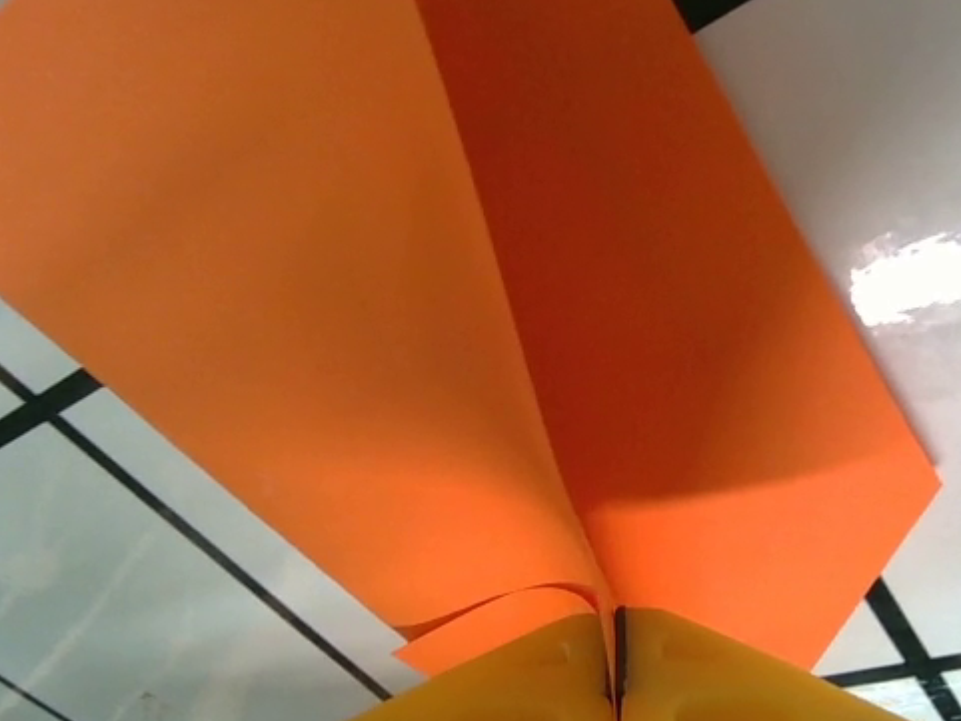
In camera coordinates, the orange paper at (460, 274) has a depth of 8.8cm.
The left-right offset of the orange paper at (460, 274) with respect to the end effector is 1.8cm left.
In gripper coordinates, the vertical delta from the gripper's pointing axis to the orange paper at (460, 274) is 4.2cm up.
